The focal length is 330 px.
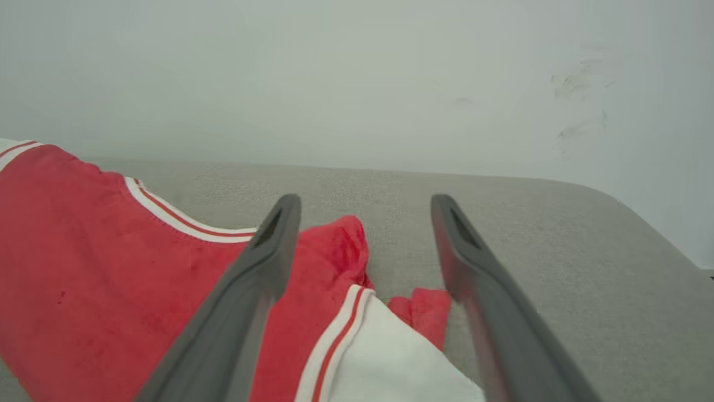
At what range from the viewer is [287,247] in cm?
9.3

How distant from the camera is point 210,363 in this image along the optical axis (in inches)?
2.45

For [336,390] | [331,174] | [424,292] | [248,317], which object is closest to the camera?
[248,317]

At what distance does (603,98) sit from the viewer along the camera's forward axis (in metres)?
0.55

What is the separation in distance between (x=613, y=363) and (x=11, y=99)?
39.06 inches

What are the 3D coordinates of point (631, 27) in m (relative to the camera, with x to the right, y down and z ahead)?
(0.440, -0.277, 0.489)

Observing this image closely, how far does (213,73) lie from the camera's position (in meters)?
0.57

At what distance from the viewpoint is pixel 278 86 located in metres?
0.57

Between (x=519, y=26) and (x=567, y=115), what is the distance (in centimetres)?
18.2

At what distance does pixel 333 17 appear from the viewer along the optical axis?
1.681 feet

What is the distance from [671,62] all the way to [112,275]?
80.8cm

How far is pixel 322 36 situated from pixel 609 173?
595 millimetres

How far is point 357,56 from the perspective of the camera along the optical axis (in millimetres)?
540

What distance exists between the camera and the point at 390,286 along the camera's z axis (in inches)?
10.59

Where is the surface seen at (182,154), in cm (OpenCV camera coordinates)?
(-34.3, -9.2, 64.9)

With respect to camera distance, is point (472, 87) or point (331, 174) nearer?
point (331, 174)

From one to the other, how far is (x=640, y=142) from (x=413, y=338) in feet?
2.11

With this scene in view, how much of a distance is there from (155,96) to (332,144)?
335 millimetres

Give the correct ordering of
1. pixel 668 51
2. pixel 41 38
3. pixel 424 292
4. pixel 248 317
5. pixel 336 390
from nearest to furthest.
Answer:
1. pixel 248 317
2. pixel 336 390
3. pixel 424 292
4. pixel 668 51
5. pixel 41 38

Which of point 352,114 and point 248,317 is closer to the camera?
point 248,317

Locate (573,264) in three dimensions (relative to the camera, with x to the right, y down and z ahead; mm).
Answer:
(203, 59, 303)

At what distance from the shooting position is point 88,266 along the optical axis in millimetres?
246

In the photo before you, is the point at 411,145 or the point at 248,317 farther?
the point at 411,145
